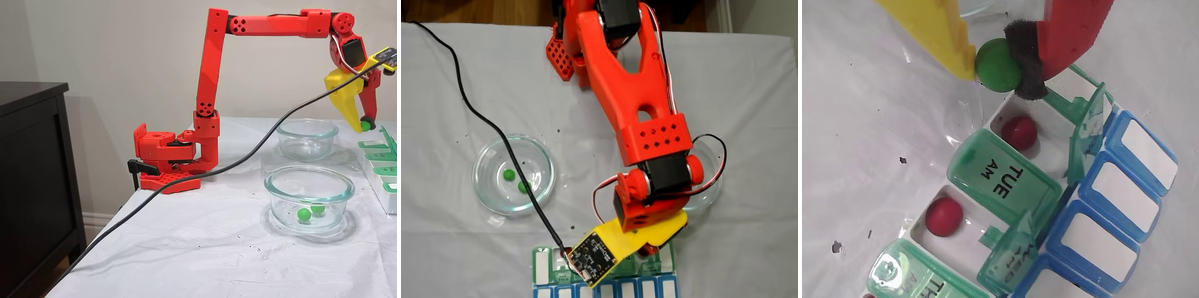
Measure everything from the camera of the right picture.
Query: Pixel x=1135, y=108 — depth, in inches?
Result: 5.9
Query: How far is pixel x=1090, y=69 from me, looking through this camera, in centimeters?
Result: 16.2
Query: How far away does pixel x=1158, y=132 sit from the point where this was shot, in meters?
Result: 0.143
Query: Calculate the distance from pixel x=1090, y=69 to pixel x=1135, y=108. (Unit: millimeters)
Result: 55
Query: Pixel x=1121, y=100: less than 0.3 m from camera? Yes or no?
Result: yes
